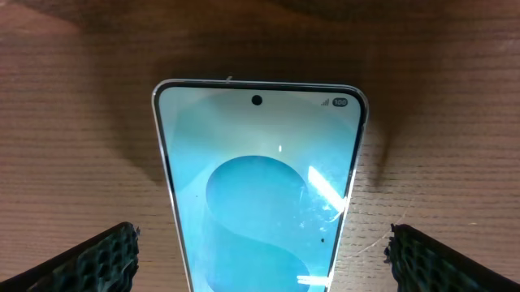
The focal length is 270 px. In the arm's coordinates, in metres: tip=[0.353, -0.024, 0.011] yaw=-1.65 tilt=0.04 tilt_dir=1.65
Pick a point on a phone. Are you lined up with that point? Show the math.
Phone: pixel (260, 163)
Spot straight below the gripper: (261, 214)
Error right in the image ≈ 0.000 m
Error up in the image ≈ 0.024 m
Image right, in the arm's axes = (cos(yaw), sin(yaw)) = (cos(-1.65), sin(-1.65)) = (-0.079, -0.997)
Image up, in the arm's axes = (-sin(yaw), cos(yaw)) = (0.997, -0.079)
Move = error right × image right + error up × image up = 0.000 × (-0.079, -0.997) + 0.024 × (0.997, -0.079) = (0.024, -0.002) m
Goal = tip + move = (0.353, -0.024) + (0.024, -0.002) = (0.377, -0.026) m
Length of the move = √(0.024² + (-0.002)²) = 0.024 m
Lined up (within 0.02 m)? 0.024 ≥ 0.02, so no
